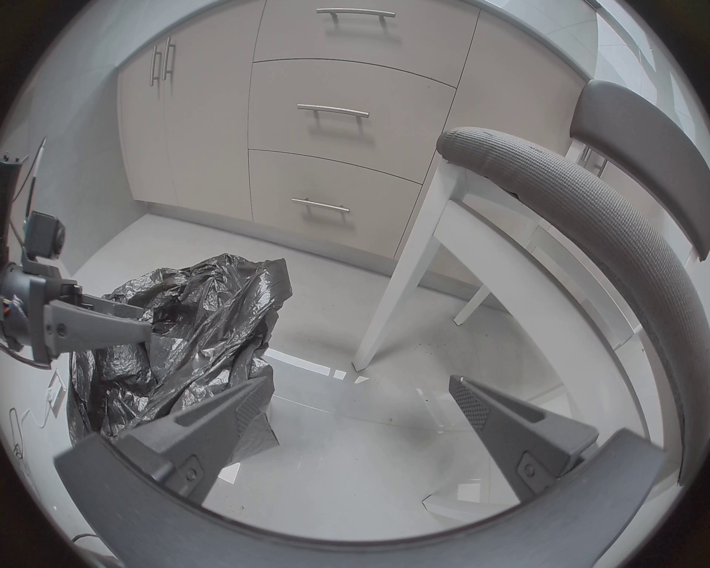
From the viewpoint of this photo, the spot at (227, 142) is 380 millimeters away.
The distance separating the spot at (313, 432) and the spot at (227, 142) is roughly 716 millimeters.
The spot at (324, 129) appears at a camera distance of 347 millimeters.
From the lens, the spot at (213, 171) is about 439 millimeters away.
The depth of the spot at (284, 215) is 515 millimeters.
